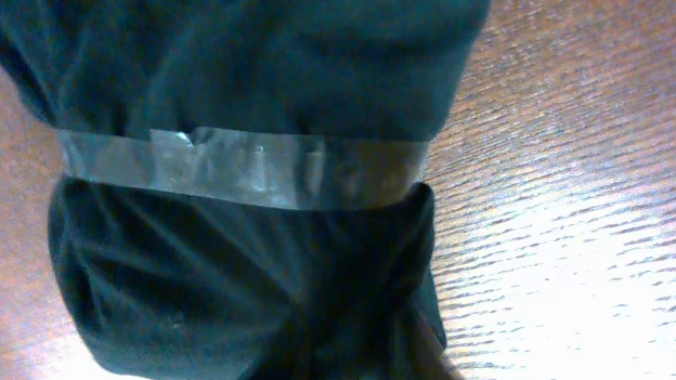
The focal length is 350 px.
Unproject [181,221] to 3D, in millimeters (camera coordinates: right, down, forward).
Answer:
(-57, 11, 128)

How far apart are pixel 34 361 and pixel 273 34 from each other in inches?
7.32

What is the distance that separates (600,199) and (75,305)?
0.19 m

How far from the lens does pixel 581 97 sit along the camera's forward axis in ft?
0.32

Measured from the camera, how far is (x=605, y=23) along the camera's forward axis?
0.308ft

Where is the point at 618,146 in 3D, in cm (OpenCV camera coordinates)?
(8.0, -1.2, 9.9)

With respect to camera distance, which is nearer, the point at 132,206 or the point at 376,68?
the point at 376,68

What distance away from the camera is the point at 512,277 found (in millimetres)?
113

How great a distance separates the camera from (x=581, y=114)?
99 millimetres

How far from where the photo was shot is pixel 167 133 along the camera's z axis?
4.75 inches

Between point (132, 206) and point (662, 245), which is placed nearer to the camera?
point (662, 245)

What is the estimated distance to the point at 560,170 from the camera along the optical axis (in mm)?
103

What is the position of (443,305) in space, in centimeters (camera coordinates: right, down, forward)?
(3.6, 3.9, 11.9)

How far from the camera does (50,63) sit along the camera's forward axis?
4.88 inches

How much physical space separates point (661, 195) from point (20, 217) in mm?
232

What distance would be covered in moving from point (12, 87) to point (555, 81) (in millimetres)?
189

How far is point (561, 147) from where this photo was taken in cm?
10.2

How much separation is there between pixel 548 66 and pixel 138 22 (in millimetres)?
129

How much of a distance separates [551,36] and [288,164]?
84mm

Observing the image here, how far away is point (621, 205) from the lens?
10.2cm
